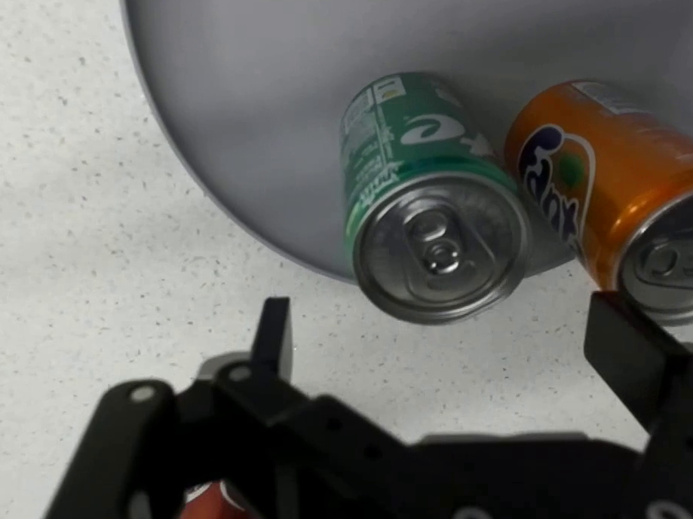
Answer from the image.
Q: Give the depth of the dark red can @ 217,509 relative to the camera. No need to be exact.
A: 253 mm
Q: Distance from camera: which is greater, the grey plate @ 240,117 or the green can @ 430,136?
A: The grey plate
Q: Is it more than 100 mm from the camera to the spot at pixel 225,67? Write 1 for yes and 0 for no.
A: 1
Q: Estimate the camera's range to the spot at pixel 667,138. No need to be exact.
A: 184 mm
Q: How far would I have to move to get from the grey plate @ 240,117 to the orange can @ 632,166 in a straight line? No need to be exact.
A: 155 mm
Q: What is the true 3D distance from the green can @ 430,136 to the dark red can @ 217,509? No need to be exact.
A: 194 mm
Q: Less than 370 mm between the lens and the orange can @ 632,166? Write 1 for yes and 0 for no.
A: 1
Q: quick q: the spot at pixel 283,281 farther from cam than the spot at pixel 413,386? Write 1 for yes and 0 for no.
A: 0
